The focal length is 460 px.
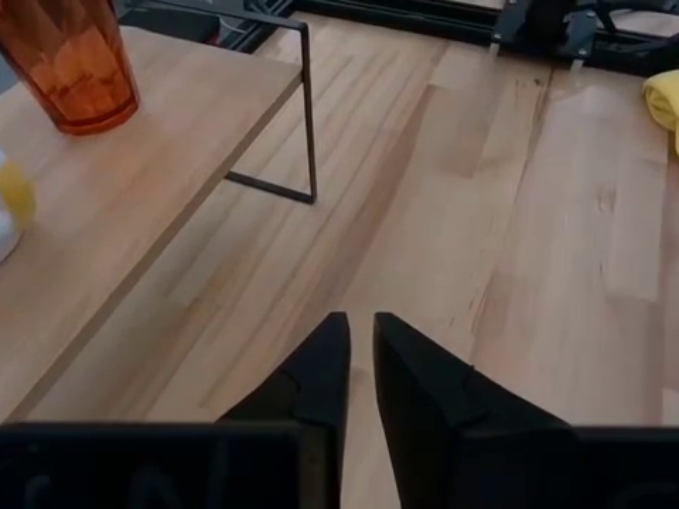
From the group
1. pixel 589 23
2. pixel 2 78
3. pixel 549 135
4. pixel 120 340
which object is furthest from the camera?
pixel 2 78

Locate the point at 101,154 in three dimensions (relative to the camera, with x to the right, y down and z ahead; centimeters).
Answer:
(-15.3, -6.4, 28.8)

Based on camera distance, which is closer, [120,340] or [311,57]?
[120,340]

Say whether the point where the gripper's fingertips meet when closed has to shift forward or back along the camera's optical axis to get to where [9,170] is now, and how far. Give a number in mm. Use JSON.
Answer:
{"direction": "forward", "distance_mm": 69}

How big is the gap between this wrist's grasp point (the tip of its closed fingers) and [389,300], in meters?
0.291

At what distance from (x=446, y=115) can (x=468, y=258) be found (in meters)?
0.215

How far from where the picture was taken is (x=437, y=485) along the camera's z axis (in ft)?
0.217

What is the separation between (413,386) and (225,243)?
380 mm

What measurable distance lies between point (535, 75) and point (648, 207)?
9.44 inches

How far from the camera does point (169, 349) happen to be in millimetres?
366

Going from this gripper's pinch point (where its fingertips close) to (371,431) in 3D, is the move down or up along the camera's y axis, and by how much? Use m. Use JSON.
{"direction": "down", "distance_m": 0.108}

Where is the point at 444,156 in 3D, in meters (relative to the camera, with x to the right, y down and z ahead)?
(0.115, -0.108, 0.509)

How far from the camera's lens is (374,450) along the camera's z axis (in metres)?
0.322

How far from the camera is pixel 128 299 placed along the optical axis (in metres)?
0.394

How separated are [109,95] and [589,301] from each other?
40.5 cm

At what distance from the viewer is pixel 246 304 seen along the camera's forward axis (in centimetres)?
39.3

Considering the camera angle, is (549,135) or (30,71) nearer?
(30,71)

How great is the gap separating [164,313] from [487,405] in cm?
36.6

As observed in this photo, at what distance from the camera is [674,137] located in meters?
0.531

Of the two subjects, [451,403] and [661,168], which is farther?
[661,168]

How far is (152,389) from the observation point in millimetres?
346

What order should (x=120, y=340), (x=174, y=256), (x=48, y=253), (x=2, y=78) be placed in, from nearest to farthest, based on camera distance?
(x=48, y=253) < (x=120, y=340) < (x=174, y=256) < (x=2, y=78)

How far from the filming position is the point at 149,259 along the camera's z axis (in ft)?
0.804

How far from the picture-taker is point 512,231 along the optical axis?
17.52 inches

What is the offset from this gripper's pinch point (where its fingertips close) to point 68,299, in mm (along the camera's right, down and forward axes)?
(-142, 2, 113)

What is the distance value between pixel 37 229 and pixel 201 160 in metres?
0.101

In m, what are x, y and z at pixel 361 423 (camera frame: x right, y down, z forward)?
(0.016, 0.124, 0.334)
